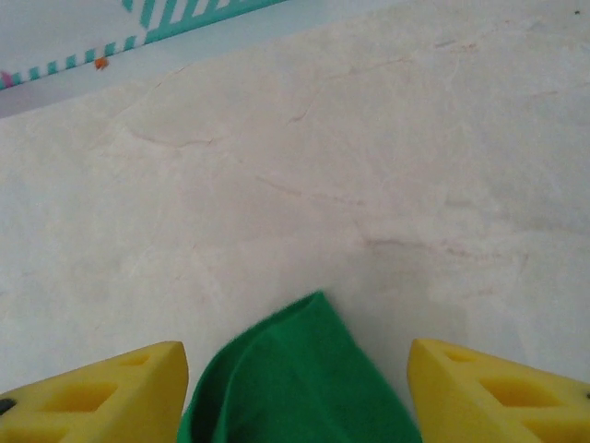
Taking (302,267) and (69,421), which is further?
(302,267)

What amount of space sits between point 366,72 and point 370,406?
123 millimetres

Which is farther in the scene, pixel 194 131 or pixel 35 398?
pixel 194 131

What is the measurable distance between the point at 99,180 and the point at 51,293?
5.6cm

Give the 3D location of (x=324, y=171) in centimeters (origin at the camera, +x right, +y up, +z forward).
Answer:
(1.3, 2.0, 14.0)

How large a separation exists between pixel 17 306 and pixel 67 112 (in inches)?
3.76

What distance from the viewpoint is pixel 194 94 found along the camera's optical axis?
158 mm

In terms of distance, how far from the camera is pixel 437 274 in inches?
4.99

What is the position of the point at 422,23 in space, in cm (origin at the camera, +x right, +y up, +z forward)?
(5.0, 7.6, 13.7)

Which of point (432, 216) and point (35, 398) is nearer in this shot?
point (35, 398)

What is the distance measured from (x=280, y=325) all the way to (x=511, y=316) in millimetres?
78

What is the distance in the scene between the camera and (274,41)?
0.15m

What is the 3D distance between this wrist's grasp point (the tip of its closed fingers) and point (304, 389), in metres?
0.04

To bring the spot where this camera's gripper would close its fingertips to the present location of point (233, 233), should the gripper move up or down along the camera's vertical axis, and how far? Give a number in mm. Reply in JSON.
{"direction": "up", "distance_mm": 31}

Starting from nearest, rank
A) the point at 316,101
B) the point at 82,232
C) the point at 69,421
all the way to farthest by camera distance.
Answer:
1. the point at 69,421
2. the point at 316,101
3. the point at 82,232

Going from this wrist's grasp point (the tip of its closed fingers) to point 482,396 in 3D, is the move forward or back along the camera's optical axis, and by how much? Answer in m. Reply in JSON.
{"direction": "back", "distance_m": 0.030}

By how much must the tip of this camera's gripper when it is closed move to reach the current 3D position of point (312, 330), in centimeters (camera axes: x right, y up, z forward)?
(0.6, -0.3, 3.7)

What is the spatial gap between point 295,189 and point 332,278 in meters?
0.04

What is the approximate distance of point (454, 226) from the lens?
0.13 meters

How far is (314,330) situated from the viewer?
0.13 meters

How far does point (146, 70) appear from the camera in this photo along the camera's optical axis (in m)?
0.17

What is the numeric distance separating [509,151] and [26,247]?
211mm

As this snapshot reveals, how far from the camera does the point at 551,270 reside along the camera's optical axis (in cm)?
11.8

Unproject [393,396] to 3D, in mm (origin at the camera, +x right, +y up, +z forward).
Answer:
(35, -59, 123)

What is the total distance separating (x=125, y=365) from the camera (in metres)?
0.08

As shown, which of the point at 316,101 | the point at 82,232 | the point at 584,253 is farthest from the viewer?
the point at 82,232

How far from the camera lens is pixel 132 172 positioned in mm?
161
